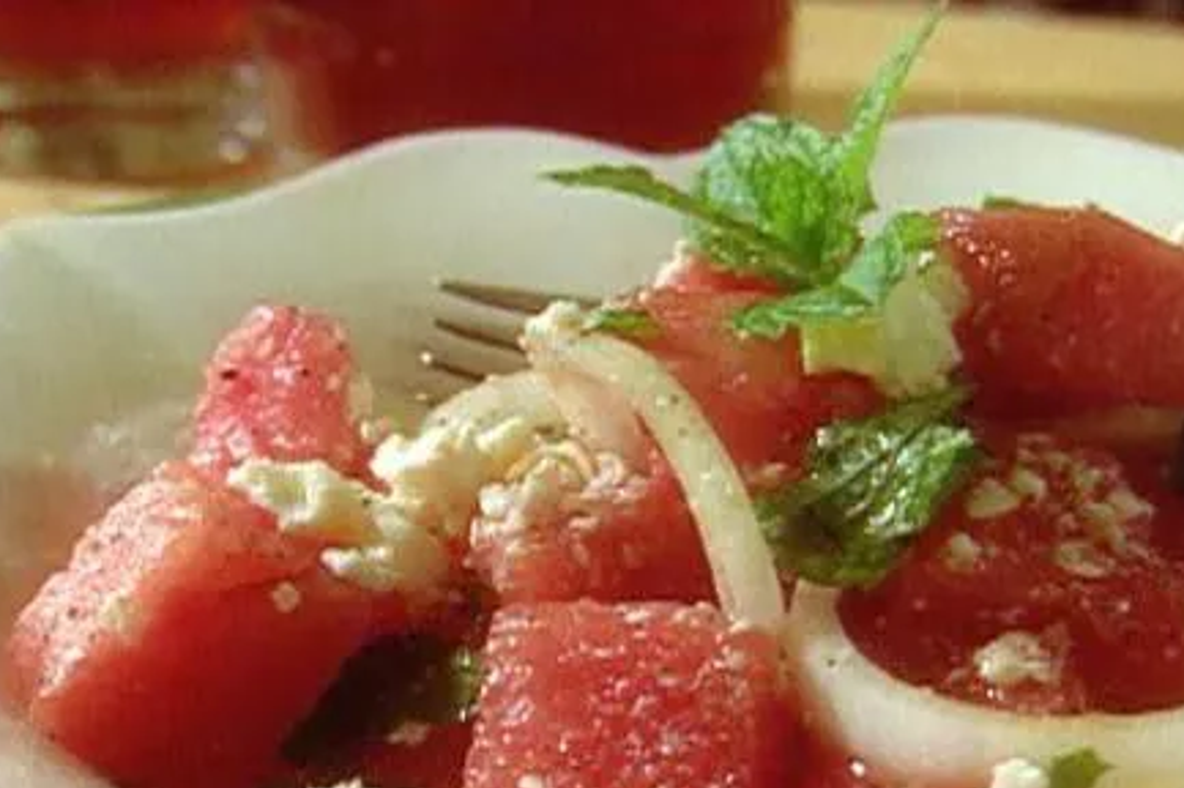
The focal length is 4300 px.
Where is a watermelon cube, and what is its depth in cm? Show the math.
Location: (184, 644)
Opposite edges: (53, 740), (313, 548)
Span in the image = √((313 - 53)² + (740 - 548)²) = 323 px
Actual span ≈ 3.3 cm
Depth = focal length × actual span / span in the image = 4300 × 3.3 / 323 = 43.9 cm
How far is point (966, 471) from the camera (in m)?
0.439
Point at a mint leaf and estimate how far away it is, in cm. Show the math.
Location: (704, 220)
Opposite edges: (548, 173), (810, 277)
Span in the image = √((810 - 548)² + (277 - 173)²) = 282 px
Actual span ≈ 3.1 cm
Depth = focal length × actual span / span in the image = 4300 × 3.1 / 282 = 47.3 cm
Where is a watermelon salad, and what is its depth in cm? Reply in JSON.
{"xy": [827, 575], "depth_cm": 43.6}
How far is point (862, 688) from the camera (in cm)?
42.5
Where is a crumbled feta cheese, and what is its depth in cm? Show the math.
Location: (345, 523)
Opposite edges: (236, 466), (441, 578)
Span in the image = √((441 - 236)² + (578 - 466)²) = 234 px
Actual span ≈ 2.5 cm
Depth = focal length × actual span / span in the image = 4300 × 2.5 / 234 = 45.9 cm
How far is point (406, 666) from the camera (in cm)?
45.4
